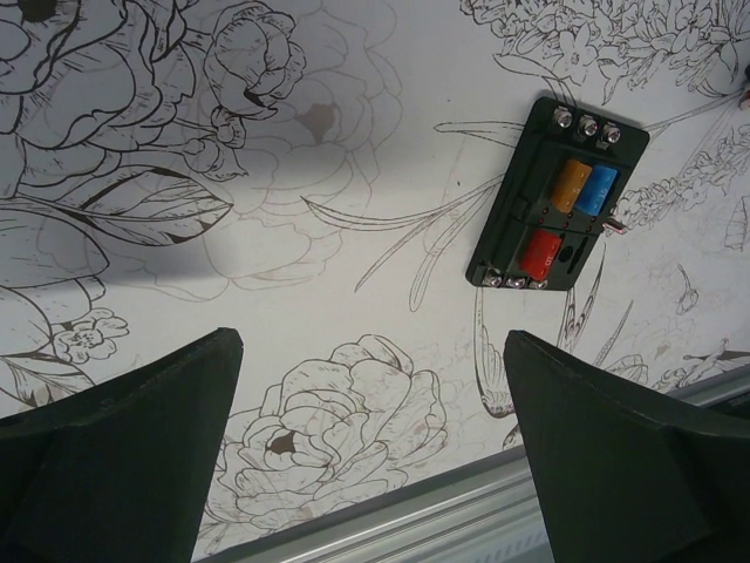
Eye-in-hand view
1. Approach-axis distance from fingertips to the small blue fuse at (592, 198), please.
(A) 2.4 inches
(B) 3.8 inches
A
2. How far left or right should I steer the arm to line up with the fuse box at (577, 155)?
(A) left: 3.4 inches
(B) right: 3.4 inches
B
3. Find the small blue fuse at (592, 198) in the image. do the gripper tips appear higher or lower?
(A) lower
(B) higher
A
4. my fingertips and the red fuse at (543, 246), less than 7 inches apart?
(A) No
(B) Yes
B
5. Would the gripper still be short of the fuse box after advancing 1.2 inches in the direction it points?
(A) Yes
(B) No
A
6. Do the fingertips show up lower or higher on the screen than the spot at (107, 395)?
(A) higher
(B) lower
A
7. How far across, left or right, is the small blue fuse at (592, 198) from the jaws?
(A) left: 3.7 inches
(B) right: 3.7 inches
B
